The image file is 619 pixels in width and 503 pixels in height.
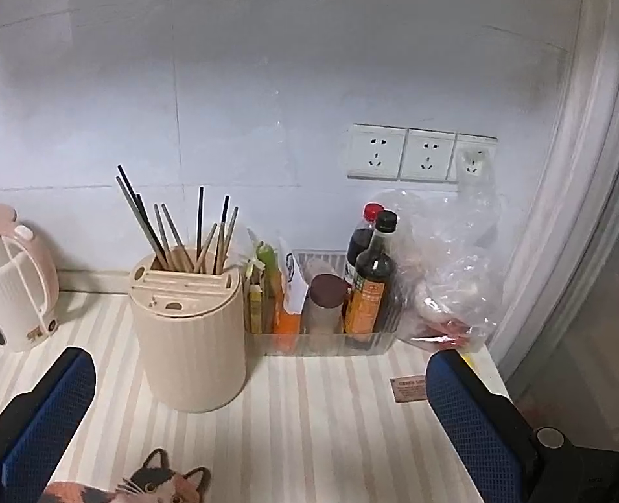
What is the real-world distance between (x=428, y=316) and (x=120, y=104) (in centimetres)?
57.9

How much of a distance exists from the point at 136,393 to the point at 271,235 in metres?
0.347

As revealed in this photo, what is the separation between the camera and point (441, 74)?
1.798ft

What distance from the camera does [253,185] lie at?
2.069 ft

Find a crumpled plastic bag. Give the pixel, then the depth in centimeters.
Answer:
(448,264), 62.2 centimeters

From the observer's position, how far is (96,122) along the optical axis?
20.78 inches

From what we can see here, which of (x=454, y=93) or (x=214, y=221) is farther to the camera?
(x=214, y=221)

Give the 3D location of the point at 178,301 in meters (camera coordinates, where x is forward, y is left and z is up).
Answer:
(0.449, 0.152, -0.059)

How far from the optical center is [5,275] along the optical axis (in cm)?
48.9

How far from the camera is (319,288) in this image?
24.08 inches

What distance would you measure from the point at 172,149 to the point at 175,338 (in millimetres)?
297

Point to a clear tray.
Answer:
(328, 338)

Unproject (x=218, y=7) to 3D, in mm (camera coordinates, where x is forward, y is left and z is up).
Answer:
(456, 114, 328)

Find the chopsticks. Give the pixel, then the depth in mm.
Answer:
(181,245), 523 mm

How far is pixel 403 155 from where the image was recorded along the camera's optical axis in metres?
0.623

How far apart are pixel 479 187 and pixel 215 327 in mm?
496

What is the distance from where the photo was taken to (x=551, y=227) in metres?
0.575

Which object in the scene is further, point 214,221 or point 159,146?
point 214,221

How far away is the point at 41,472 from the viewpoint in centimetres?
7.0

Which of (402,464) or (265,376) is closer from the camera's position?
(402,464)
